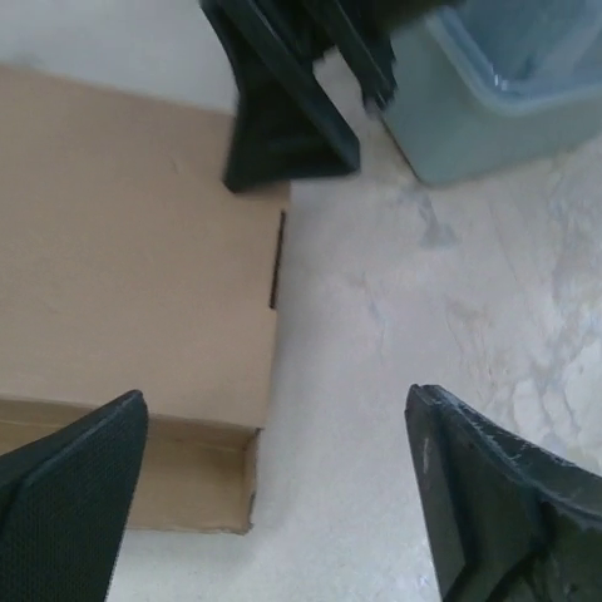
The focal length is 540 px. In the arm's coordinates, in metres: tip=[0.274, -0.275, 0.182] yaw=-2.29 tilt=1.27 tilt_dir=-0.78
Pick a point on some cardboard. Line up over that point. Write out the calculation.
Cardboard: at (26, 257)
Going straight down, the gripper lands at: (239, 464)
Error right in the image ≈ -0.110 m
Error up in the image ≈ 0.087 m
Image right, in the arm's axes = (cos(yaw), sin(yaw)) = (cos(-2.29), sin(-2.29)) = (-0.659, -0.752)
Image up, in the arm's axes = (-sin(yaw), cos(yaw)) = (0.752, -0.659)
Move = error right × image right + error up × image up = -0.110 × (-0.659, -0.752) + 0.087 × (0.752, -0.659) = (0.138, 0.025) m
New position = tip + move = (0.274, -0.275) + (0.138, 0.025) = (0.412, -0.250) m
Length of the move = √(0.138² + 0.025²) = 0.140 m
Lined up to begin with (within 0.02 m)? 0.140 ≥ 0.02, so no
